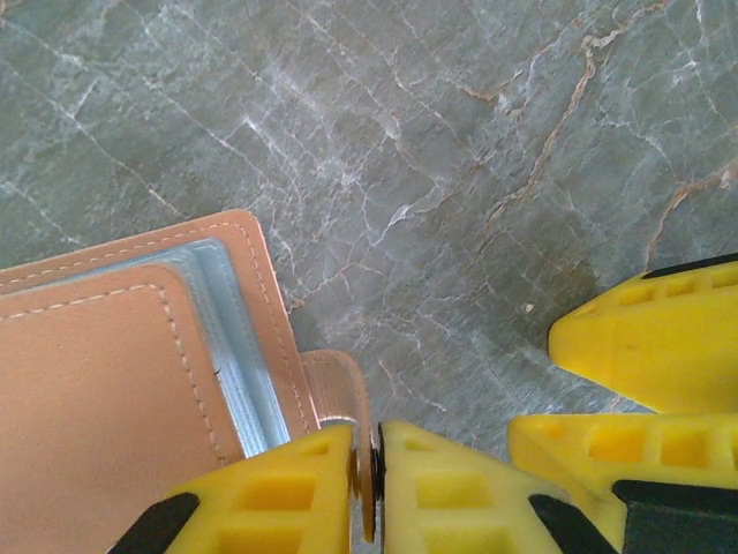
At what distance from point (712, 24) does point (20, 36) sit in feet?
0.645

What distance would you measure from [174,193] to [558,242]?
115 mm

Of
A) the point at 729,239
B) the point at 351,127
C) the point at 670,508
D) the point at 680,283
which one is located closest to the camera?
the point at 670,508

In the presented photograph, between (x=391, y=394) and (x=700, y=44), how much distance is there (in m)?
0.154

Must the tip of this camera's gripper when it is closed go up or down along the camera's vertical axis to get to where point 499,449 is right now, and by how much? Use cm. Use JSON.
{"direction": "down", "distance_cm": 2.5}

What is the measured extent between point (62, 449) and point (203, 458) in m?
0.027

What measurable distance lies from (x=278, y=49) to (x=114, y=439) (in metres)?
0.092

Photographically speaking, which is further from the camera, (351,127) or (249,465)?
(351,127)

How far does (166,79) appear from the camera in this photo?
3.82 inches

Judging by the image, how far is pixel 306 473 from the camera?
70 mm

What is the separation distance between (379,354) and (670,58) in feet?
0.443

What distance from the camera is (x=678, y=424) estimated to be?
0.090 metres

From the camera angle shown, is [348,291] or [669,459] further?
[348,291]

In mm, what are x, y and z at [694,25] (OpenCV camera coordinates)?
(109, -83, 148)

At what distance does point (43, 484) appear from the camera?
0.091m

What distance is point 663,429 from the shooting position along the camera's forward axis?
9.1 cm

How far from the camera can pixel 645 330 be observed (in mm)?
135

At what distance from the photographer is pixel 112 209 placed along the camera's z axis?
0.324ft

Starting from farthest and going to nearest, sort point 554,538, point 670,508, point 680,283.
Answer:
1. point 680,283
2. point 670,508
3. point 554,538

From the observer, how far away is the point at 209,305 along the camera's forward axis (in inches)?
3.94

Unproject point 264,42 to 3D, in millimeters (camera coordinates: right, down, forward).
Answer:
(-22, -54, 103)

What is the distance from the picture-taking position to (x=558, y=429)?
0.105 meters

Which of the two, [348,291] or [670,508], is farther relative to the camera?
[348,291]

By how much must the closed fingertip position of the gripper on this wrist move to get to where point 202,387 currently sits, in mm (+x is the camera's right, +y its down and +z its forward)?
(-35, -12, 2)

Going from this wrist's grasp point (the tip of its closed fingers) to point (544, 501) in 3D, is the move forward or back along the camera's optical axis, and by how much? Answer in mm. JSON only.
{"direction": "back", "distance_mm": 32}

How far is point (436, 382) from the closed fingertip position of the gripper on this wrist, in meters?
0.052

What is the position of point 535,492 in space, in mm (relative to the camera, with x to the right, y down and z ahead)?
(24, 30, 63)
